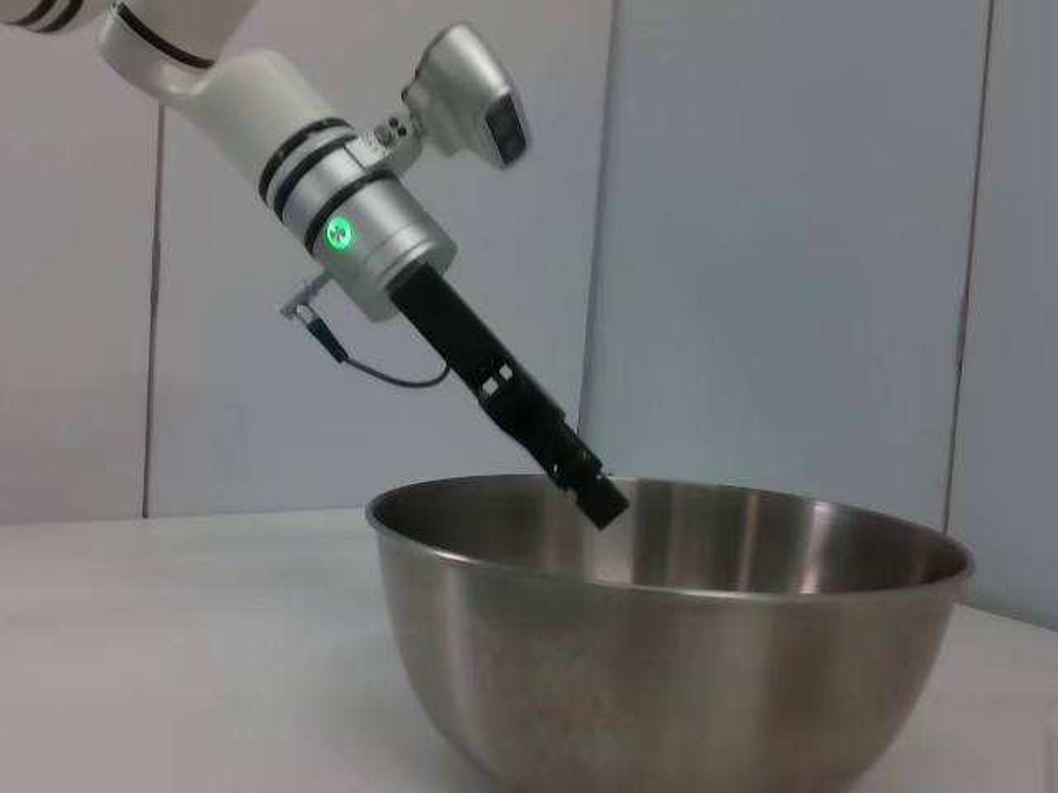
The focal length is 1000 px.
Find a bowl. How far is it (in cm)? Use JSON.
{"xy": [736, 640], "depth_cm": 27.5}
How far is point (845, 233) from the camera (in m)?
0.75
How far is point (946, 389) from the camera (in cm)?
69.1
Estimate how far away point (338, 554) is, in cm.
69.8
